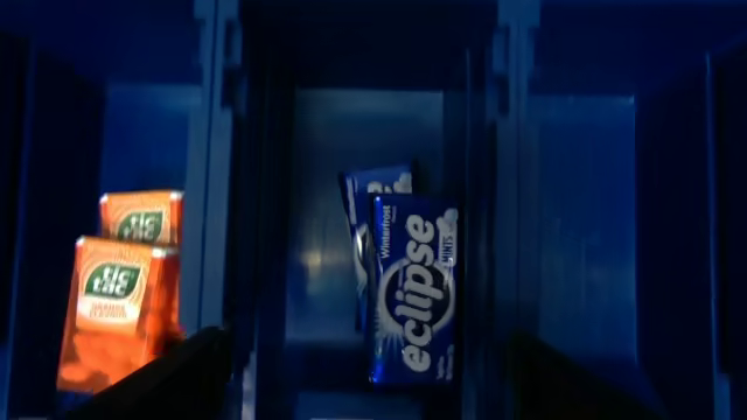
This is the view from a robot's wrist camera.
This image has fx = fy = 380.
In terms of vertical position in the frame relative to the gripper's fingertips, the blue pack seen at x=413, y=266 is further up.
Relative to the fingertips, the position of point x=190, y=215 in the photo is higher.
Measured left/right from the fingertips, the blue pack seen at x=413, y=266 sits 16 millimeters right.
